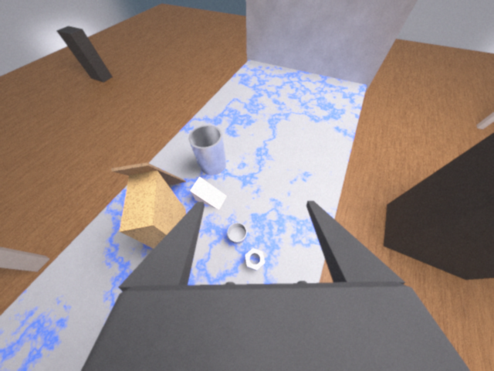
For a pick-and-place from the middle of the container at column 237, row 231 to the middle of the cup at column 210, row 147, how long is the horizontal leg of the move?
23.4 centimeters.
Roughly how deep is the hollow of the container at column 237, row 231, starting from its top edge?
2.2 centimeters.
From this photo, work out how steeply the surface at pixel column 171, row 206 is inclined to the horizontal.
90 deg.
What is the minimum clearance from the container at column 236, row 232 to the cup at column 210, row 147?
17.1 centimeters.
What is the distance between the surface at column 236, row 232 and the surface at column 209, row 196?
11.6 centimeters.
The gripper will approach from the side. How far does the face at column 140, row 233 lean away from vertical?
0 deg.
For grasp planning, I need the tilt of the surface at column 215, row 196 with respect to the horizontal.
36 deg.
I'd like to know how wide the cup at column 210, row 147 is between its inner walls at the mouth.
7.5 centimeters.
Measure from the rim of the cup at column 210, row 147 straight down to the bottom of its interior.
11.0 centimeters.
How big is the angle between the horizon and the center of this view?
58 deg.
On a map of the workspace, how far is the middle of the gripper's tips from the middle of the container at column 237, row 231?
6.5 centimeters.
